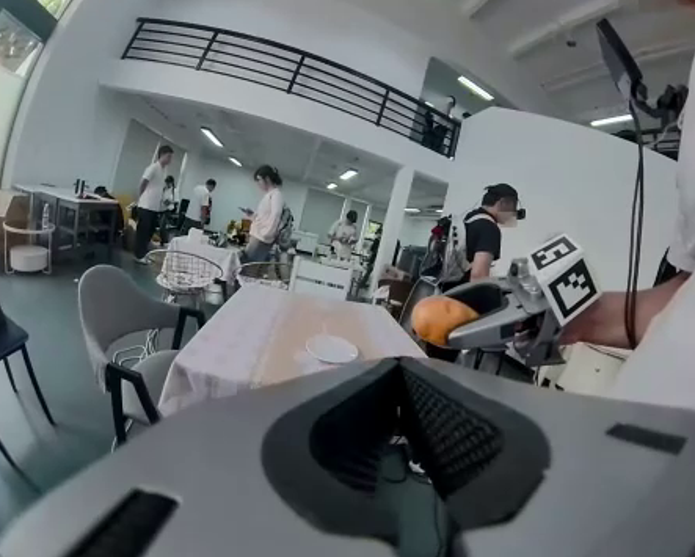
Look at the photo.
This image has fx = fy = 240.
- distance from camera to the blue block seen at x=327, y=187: blue block not found
- estimated depth of the plate seen at x=331, y=350: 70.3cm
- depth to point x=264, y=367: 56.7cm
